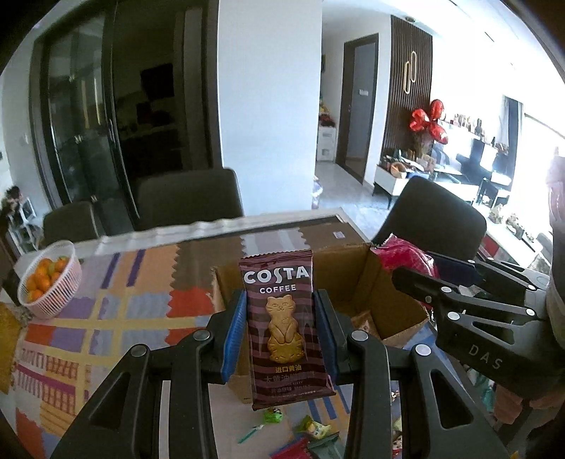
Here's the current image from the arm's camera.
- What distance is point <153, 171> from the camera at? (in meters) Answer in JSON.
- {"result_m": 2.846}
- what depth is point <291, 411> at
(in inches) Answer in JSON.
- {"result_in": 9.4}
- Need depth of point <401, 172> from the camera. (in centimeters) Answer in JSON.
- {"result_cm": 192.8}
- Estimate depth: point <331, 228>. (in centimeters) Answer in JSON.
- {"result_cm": 60.0}
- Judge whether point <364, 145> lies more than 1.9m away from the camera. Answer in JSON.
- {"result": true}
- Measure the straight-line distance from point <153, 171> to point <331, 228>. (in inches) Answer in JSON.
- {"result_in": 127.9}
